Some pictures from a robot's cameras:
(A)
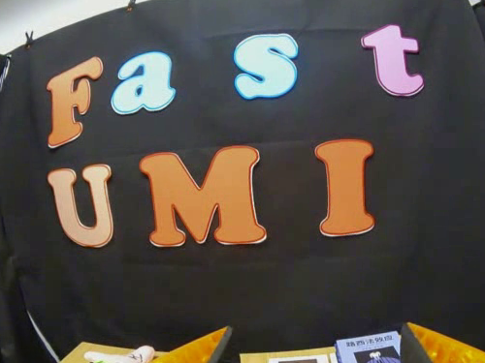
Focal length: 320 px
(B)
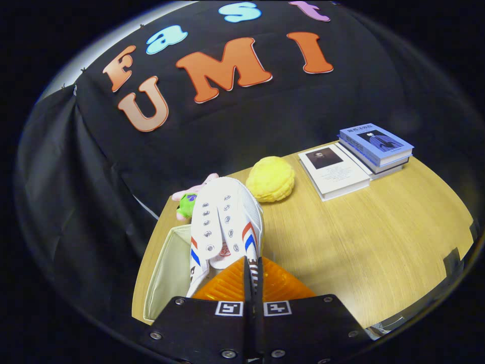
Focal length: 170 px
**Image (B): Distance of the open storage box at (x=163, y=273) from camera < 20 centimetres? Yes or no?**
No

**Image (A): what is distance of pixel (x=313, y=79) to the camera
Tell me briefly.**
88.0 centimetres, roughly.

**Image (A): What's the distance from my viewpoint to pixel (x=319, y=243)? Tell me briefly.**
Roughly 86.5 centimetres from the viewpoint.

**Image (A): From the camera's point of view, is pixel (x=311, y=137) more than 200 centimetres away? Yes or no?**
No

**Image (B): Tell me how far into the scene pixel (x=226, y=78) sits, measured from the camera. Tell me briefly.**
Around 57.6 centimetres.

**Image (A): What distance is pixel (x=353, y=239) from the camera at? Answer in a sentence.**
Its depth is about 85.4 centimetres.

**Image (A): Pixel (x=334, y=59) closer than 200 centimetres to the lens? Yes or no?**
Yes

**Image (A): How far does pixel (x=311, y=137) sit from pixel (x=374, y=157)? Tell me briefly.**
Straight line: 19.2 centimetres.

